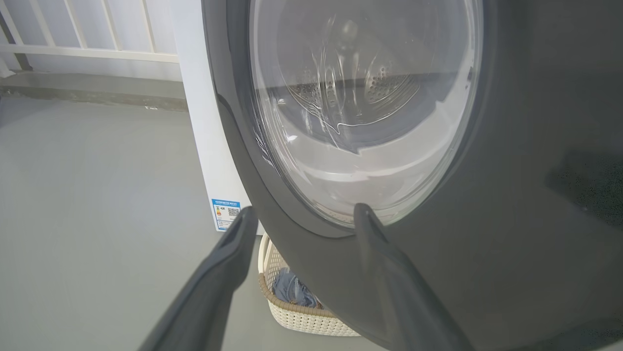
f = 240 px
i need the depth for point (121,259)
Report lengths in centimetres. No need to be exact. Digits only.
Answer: 55
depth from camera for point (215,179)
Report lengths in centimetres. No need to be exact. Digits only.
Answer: 51
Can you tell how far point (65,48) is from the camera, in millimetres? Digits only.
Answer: 998
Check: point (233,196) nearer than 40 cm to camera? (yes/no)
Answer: No.
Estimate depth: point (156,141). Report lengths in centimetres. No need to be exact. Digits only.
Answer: 93
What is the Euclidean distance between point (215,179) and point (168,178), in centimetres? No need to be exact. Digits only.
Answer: 36
